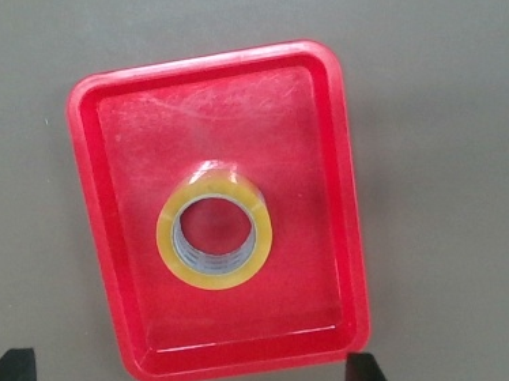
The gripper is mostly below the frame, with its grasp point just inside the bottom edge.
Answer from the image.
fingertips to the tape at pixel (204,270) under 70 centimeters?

Yep.

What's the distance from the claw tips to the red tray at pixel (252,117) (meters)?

0.386

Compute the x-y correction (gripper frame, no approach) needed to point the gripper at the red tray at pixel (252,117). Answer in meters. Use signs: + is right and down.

[0.036, -0.073]

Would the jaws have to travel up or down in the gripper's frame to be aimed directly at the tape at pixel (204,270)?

down

